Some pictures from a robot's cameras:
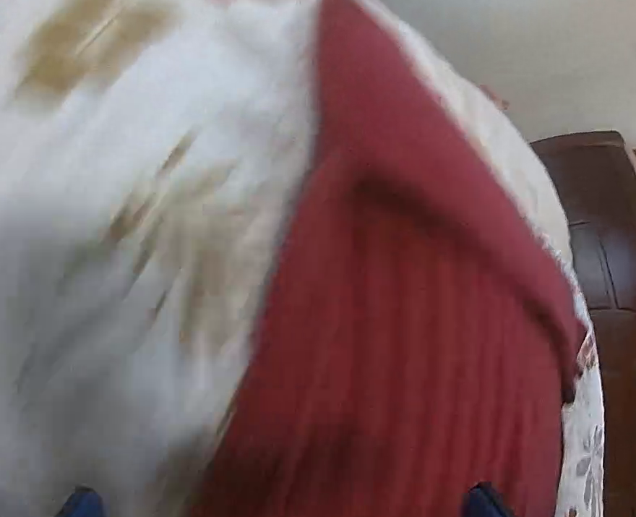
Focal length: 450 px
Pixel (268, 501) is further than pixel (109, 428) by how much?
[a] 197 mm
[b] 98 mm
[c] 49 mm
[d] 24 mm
[d]
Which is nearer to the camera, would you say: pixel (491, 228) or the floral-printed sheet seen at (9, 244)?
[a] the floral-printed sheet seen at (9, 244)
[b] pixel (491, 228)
[a]
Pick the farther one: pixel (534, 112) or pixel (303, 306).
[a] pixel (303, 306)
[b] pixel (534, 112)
[b]
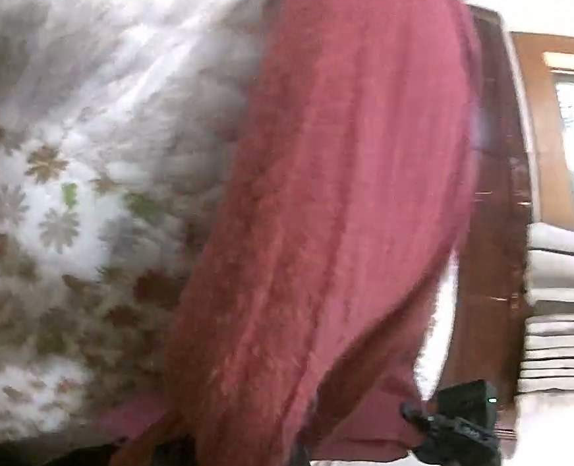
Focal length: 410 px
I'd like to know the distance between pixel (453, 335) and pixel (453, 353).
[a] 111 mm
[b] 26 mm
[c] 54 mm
[c]
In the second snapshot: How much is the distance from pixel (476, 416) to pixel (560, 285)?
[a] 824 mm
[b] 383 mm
[a]
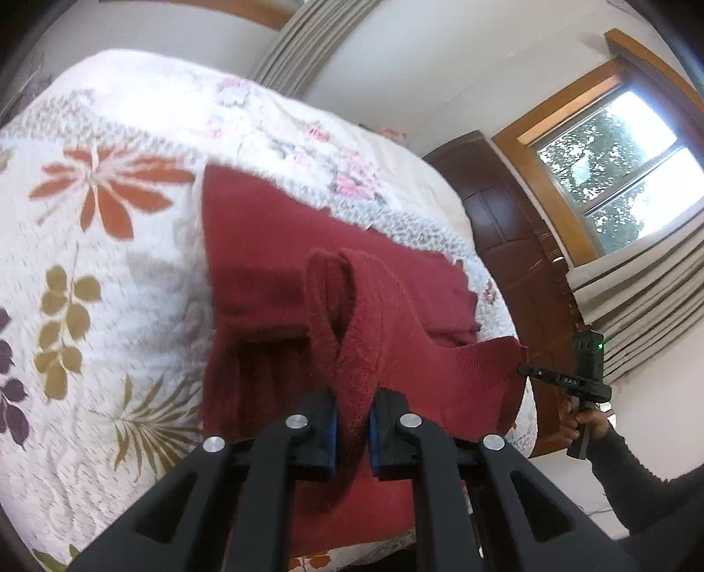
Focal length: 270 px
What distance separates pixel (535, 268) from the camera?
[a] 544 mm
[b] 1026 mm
[b]
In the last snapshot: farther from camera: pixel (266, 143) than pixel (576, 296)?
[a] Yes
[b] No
[b]
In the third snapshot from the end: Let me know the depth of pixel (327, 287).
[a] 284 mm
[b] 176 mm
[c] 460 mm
[b]
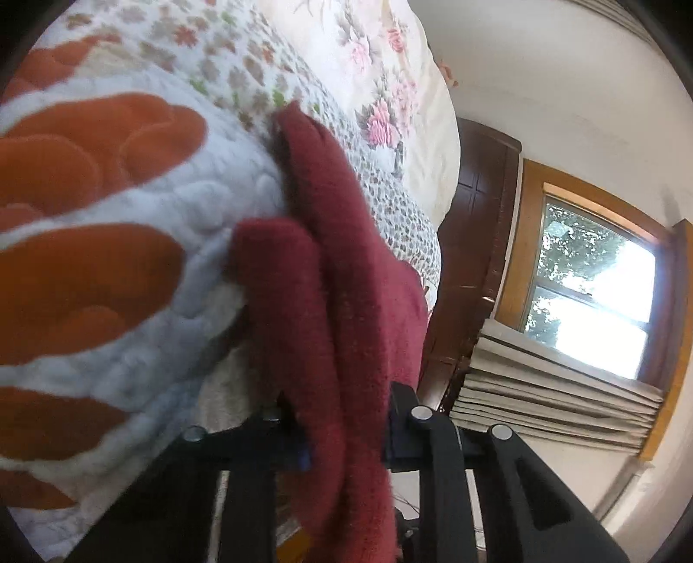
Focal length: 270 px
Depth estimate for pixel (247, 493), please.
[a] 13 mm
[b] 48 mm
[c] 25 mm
[b]
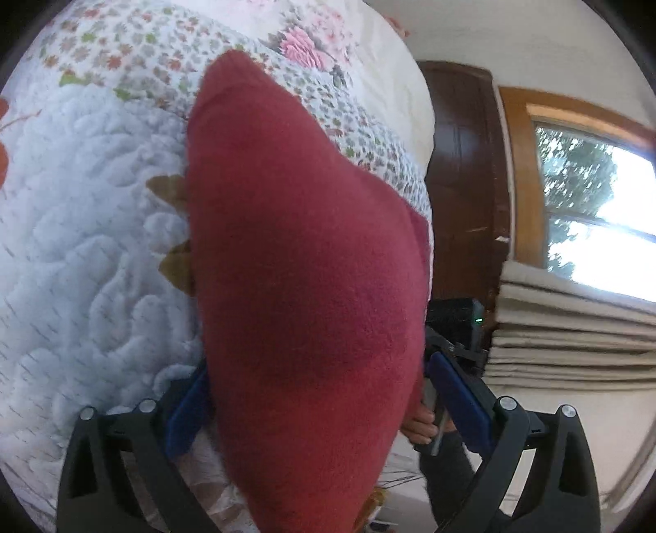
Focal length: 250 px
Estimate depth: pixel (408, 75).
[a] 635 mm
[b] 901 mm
[a]
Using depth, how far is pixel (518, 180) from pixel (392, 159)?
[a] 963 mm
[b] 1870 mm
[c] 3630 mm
[a]
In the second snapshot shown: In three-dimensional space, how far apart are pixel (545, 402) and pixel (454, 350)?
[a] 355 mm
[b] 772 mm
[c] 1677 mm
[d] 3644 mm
[a]
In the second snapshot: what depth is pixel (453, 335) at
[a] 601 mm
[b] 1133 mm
[b]
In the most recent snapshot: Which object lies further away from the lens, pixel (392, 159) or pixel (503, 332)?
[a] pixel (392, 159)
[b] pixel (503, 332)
[b]
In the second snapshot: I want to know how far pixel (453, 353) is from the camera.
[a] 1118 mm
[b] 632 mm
[a]
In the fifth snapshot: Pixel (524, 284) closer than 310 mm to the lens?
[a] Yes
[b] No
[b]
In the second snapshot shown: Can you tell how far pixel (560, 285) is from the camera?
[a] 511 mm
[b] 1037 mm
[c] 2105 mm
[b]
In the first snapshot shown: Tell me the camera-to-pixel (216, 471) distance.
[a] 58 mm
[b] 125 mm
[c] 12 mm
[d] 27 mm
[b]
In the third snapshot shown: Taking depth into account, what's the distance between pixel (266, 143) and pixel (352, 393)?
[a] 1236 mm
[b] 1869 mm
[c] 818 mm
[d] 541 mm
[c]
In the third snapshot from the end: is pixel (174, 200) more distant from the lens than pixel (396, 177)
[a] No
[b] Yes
[a]
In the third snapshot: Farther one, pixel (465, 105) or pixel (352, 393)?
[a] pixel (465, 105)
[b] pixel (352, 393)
[a]
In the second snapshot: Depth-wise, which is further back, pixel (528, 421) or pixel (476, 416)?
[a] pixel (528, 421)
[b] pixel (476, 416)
[a]
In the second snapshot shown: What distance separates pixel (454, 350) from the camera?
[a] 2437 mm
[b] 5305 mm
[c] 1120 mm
[c]
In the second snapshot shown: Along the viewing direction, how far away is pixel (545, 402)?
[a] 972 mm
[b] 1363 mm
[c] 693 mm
[a]
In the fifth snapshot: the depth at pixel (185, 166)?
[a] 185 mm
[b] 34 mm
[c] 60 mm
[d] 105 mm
[d]
